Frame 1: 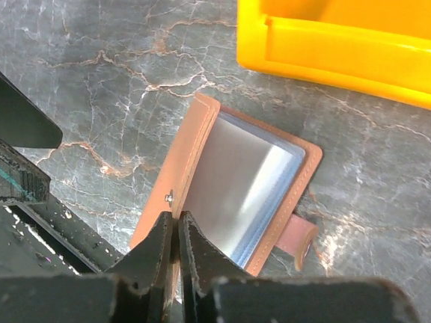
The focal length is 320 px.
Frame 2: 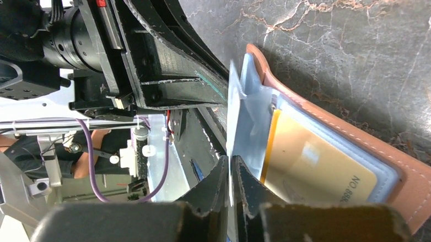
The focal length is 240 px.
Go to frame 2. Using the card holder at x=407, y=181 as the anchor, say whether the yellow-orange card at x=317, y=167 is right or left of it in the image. left
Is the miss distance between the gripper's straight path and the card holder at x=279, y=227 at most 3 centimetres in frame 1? no
